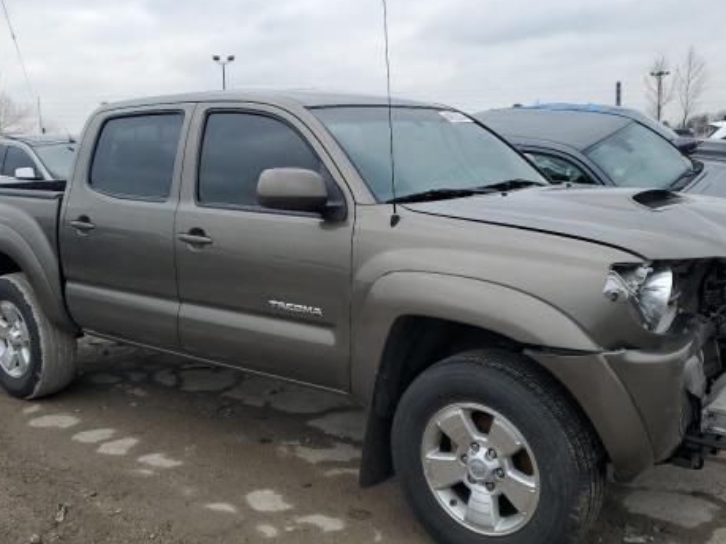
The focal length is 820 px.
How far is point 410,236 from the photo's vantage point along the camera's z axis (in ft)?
10.6

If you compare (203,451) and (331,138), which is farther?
(203,451)

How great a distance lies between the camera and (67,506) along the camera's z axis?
12.3 ft

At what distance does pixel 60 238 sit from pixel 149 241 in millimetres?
839

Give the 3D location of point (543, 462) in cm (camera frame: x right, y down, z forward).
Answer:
(63, 66, 283)

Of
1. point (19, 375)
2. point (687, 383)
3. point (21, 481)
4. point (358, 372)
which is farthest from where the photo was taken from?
point (19, 375)

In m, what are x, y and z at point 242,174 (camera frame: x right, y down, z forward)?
(-0.57, -0.46, 3.94)

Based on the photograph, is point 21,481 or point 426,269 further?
point 21,481

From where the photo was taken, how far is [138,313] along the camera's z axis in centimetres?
434

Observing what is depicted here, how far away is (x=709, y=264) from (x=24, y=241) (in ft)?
12.6

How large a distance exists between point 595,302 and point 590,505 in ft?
2.34

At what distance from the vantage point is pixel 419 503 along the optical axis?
3.22 metres

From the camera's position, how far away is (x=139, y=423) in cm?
483

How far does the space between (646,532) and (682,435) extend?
75cm

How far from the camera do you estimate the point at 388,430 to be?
3.42 meters

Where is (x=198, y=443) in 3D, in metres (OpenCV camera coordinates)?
(-0.89, 0.93, 4.47)

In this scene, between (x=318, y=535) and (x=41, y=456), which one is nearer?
(x=318, y=535)

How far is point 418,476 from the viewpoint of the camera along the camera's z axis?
320 cm

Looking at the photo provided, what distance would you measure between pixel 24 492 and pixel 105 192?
1636 millimetres

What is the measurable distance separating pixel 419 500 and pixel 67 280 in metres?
2.63

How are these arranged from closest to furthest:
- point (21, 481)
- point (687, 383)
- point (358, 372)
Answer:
point (687, 383) < point (358, 372) < point (21, 481)

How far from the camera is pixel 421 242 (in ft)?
10.5

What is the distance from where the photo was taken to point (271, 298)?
3.68 m
